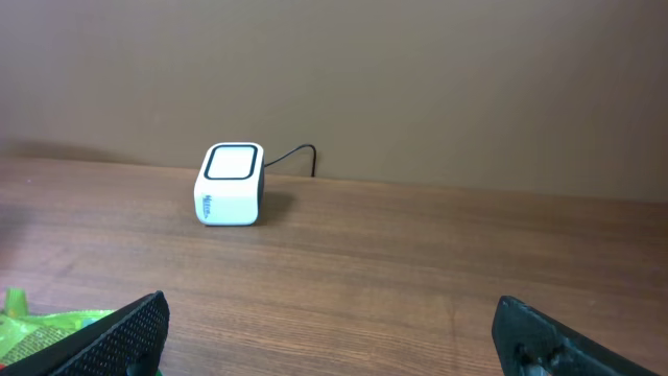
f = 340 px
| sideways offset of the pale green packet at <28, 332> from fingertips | 0.238 m left |
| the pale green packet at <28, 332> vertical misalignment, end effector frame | 0.143 m down |
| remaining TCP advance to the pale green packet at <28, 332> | 0.119 m |
